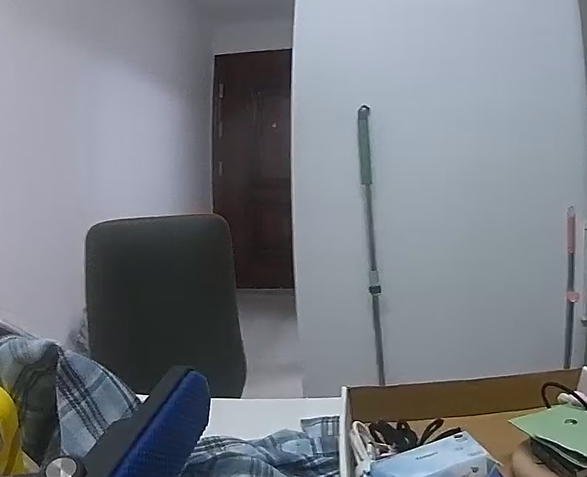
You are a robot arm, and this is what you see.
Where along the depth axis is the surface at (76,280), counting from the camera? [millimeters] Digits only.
2276
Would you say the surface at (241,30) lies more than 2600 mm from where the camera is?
yes
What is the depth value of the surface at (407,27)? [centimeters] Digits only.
134.2
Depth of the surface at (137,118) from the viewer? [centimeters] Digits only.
289.9
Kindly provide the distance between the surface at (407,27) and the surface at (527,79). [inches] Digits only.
16.5
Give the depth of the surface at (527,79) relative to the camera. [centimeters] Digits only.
128.2
